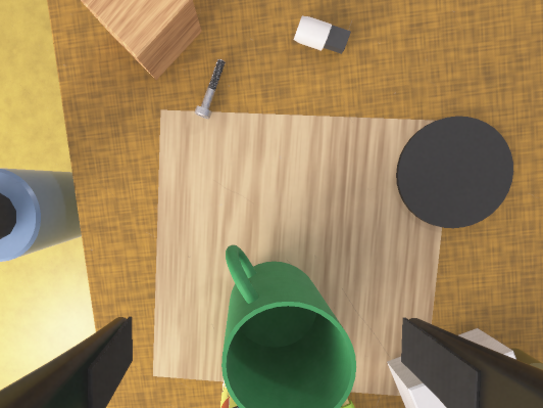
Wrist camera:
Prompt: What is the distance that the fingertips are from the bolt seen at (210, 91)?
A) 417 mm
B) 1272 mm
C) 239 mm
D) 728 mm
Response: C) 239 mm

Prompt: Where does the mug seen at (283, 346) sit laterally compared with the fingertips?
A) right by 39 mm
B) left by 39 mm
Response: A) right by 39 mm

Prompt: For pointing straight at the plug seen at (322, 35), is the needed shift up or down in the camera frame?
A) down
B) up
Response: B) up

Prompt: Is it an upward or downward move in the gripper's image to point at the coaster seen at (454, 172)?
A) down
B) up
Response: B) up

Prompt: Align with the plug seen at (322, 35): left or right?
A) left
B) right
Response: B) right

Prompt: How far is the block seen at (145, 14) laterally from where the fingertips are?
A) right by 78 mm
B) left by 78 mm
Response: B) left by 78 mm

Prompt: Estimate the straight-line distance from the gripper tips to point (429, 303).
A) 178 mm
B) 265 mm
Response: B) 265 mm

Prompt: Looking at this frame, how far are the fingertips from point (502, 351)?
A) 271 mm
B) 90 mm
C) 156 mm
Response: A) 271 mm

